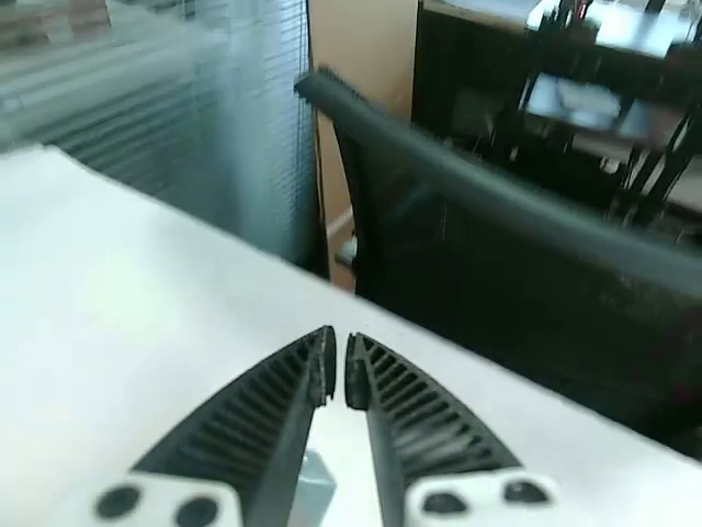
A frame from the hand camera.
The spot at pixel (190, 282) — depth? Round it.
44 centimeters from the camera.
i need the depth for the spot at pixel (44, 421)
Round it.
It's 35 centimeters away.
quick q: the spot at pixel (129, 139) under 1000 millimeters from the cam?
yes
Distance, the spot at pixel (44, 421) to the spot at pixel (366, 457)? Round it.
Straight line: 23 centimeters.
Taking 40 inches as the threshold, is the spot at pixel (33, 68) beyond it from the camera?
no
